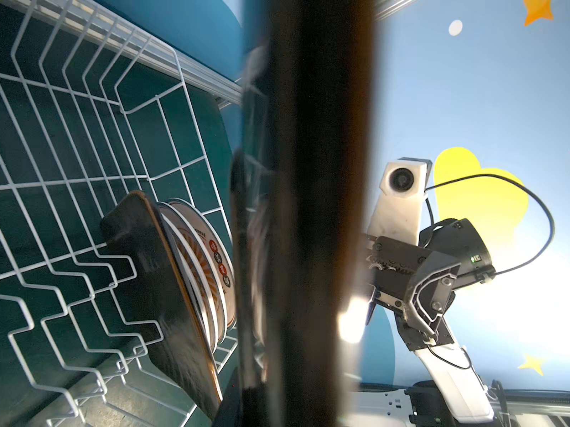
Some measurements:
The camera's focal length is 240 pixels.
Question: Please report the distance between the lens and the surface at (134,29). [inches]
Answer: 11.8 inches.

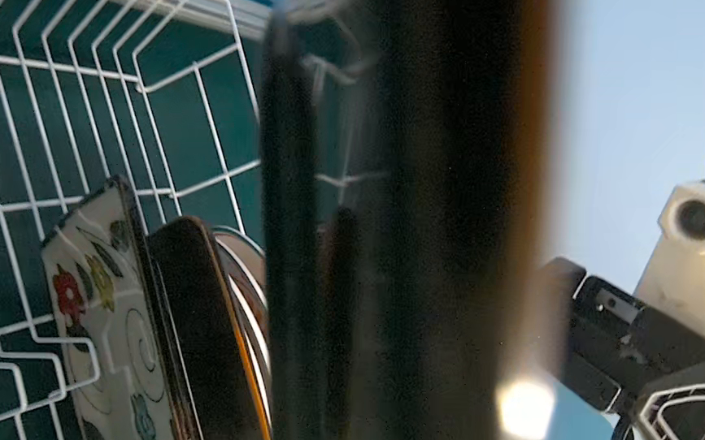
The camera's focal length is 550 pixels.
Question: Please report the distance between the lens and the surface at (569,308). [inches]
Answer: 14.0 inches.

